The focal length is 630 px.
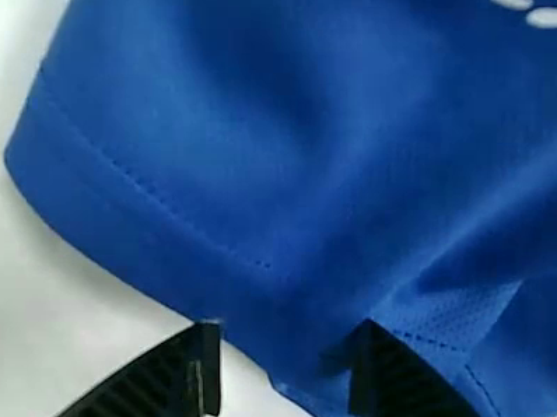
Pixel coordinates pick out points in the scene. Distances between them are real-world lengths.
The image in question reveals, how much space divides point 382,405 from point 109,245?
66 millimetres

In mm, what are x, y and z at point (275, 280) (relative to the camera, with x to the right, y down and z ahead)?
(-1, 15, 135)

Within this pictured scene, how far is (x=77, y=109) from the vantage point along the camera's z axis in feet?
0.405

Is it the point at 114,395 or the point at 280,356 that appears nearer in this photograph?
the point at 114,395

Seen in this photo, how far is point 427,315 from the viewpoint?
0.138 meters

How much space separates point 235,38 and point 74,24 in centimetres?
3.0

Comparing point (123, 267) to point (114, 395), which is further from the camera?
point (123, 267)

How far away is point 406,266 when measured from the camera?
0.427 feet

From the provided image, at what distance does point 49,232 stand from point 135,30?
0.050 metres

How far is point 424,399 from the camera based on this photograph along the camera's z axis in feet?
0.340

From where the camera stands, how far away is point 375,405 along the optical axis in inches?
4.03

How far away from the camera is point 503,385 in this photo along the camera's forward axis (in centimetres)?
14.5

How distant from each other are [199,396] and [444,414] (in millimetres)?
45

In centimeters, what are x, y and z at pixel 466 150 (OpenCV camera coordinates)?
(3.7, -1.1, 12.6)

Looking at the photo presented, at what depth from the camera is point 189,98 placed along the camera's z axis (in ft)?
0.409

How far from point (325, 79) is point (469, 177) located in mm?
34

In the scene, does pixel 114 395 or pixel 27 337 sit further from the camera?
pixel 27 337

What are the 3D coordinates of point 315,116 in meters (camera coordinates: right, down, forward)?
(0.007, -0.018, 0.125)

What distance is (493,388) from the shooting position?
145 millimetres

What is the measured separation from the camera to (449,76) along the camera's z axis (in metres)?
0.124
